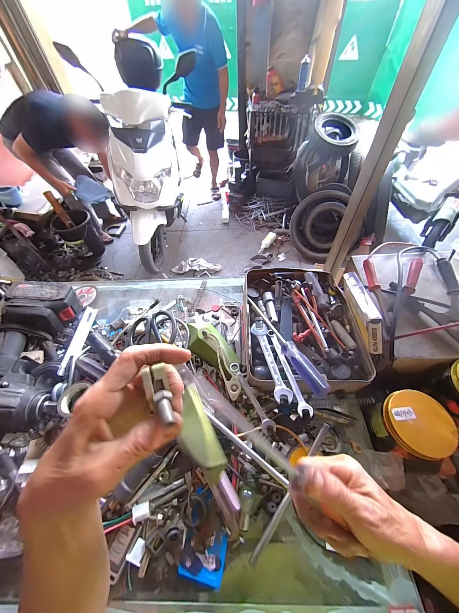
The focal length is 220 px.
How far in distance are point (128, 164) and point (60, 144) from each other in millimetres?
742

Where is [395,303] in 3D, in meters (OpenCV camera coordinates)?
(0.272, -0.005, 0.369)

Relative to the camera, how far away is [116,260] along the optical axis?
2.028 meters

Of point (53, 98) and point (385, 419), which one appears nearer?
point (385, 419)

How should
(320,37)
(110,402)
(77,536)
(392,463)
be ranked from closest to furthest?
(110,402) < (77,536) < (392,463) < (320,37)

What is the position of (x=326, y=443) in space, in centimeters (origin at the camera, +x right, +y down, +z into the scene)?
(15.0, 21.1, 34.6)

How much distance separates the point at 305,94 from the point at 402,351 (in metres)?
2.456

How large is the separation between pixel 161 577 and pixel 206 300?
42.3 centimetres

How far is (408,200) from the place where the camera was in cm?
210.9

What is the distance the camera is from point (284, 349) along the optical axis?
0.366m

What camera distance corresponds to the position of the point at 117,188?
5.058 ft

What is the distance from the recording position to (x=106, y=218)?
91.95 inches

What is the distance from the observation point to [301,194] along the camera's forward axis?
2118 mm

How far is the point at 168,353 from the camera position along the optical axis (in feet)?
0.590

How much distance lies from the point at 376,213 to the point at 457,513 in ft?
6.855

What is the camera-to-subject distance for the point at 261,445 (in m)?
0.342

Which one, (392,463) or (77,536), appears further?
(392,463)

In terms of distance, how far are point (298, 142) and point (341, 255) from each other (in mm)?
2235

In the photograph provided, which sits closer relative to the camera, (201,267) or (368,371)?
(368,371)

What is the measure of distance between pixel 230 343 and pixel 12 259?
204.1cm

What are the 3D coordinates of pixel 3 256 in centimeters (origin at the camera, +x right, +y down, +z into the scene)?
(-161.3, -35.5, 160.2)

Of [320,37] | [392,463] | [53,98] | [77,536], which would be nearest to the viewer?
[77,536]

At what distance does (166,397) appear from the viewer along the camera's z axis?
16.7 cm
